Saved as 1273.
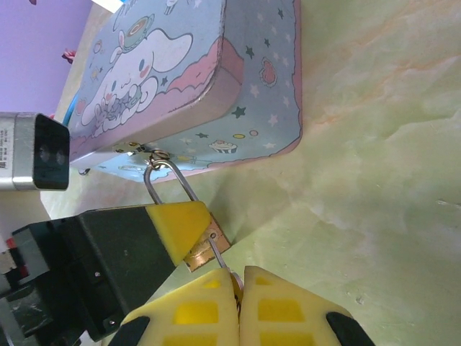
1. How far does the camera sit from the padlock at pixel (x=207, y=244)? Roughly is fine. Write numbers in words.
One hundred sixty-nine millimetres.
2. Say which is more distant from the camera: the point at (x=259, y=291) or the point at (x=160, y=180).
The point at (x=160, y=180).
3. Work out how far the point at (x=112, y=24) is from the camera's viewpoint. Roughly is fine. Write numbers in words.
Two hundred twenty millimetres.
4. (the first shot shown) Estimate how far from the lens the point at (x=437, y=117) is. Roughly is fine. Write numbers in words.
One hundred twenty-one millimetres.
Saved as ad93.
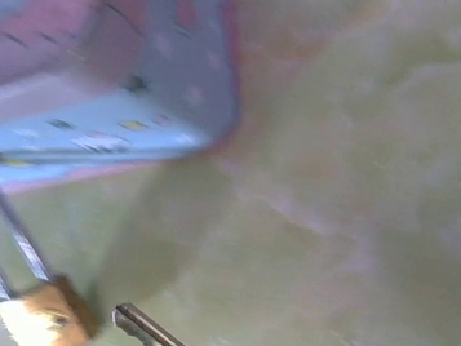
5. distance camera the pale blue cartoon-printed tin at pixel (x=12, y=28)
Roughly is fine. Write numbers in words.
One hundred nineteen millimetres.
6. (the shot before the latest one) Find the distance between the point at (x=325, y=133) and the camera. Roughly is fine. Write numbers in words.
One hundred fifty-six millimetres.
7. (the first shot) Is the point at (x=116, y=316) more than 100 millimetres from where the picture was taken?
Yes.
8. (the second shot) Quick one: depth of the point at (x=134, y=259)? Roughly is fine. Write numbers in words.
One hundred eighty millimetres.
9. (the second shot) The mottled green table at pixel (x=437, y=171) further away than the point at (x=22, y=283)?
No.
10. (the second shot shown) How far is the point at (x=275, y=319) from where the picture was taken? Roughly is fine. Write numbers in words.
One hundred fifty-two millimetres.
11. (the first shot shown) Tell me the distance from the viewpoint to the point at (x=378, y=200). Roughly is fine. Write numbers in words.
One hundred twenty-eight millimetres.
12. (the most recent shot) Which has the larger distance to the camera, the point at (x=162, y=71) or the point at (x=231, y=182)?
The point at (x=231, y=182).
